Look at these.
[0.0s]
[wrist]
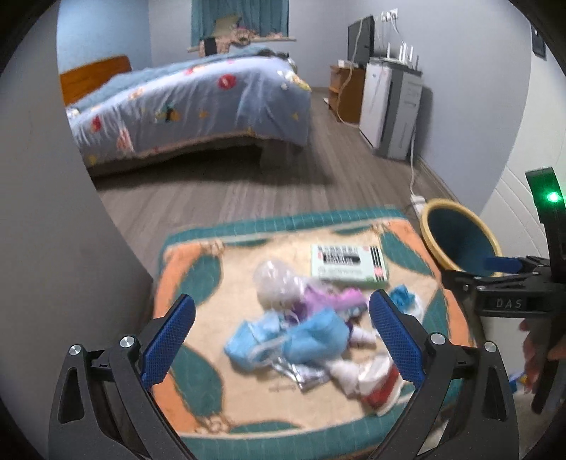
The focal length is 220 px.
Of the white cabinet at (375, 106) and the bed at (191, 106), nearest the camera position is the bed.
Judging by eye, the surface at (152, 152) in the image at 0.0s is 35.8 in from the camera.
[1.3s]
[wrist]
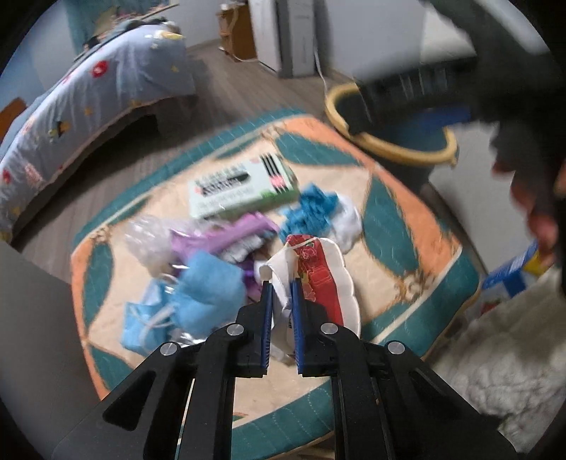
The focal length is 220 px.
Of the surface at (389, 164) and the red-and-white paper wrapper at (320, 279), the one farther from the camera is the surface at (389, 164).
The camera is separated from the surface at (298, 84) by 37.1 in.
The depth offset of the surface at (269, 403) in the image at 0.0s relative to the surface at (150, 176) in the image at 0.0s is -32.0 in.
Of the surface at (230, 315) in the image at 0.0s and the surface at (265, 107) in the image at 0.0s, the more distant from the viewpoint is the surface at (265, 107) in the image at 0.0s.
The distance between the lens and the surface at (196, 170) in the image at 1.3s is 11.9 in.
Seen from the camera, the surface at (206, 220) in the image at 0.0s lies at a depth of 30.9 in.
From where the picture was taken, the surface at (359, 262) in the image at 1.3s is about 8.6 in away.
